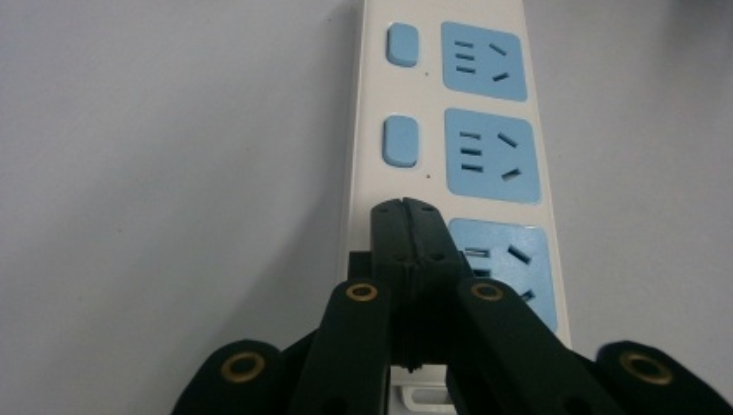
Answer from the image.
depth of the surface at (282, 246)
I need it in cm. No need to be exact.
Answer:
13 cm.
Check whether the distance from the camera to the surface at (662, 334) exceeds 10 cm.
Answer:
Yep.
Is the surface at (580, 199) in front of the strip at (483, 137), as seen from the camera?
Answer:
Nope.
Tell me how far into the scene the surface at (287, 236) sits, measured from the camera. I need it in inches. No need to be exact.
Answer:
5 in.
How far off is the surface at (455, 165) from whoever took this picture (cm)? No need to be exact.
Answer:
13 cm.
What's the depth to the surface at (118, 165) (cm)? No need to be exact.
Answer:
13 cm.
